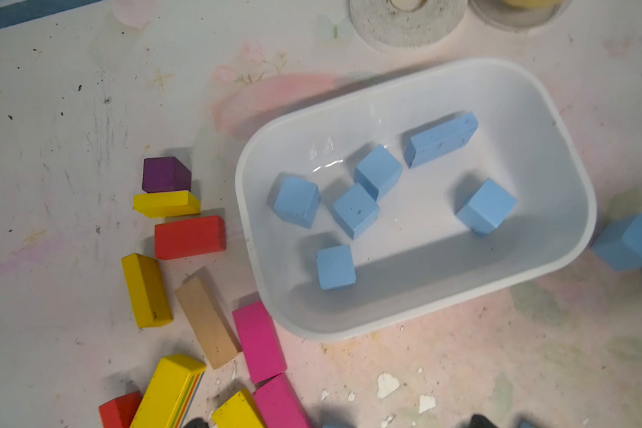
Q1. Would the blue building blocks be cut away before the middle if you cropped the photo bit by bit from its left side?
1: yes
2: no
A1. 2

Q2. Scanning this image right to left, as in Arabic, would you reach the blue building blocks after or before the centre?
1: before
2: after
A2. 1

